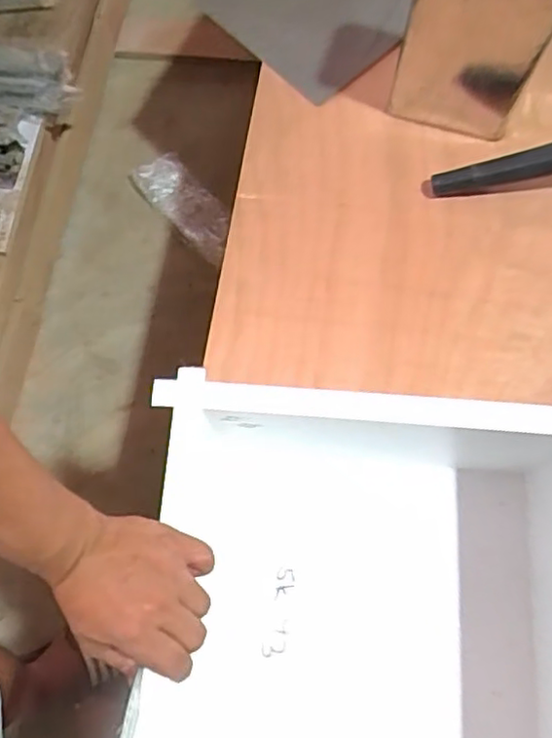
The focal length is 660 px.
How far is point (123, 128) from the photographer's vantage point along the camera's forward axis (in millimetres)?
1428

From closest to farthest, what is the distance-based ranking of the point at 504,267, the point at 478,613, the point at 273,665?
the point at 273,665 → the point at 478,613 → the point at 504,267

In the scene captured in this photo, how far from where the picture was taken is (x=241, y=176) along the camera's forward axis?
33.55 inches

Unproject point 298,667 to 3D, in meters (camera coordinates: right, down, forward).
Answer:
(0.021, 0.302, 0.689)

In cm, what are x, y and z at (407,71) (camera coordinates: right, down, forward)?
(16.4, -37.3, 81.4)

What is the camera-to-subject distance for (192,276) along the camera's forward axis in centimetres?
129.1

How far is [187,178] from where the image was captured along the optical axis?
1379 mm

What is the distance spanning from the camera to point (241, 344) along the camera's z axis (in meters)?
0.80

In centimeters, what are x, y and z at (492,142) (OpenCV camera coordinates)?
(28.1, -29.6, 86.1)

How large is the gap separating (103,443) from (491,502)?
29.63 inches

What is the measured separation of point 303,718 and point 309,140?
68.1 cm

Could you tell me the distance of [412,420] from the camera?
1.769 ft

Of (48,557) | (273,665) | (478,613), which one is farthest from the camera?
(478,613)

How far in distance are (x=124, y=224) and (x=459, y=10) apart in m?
0.84

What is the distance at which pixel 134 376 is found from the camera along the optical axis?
1251 millimetres

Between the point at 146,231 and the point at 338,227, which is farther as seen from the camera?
the point at 146,231

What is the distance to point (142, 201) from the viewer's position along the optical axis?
1368 mm

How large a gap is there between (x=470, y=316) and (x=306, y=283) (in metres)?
0.20

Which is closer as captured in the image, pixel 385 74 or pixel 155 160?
pixel 385 74

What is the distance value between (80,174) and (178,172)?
233mm

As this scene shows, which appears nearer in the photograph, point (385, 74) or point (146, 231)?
point (385, 74)

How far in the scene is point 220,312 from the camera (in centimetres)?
79.9

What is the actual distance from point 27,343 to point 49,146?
39.0 cm
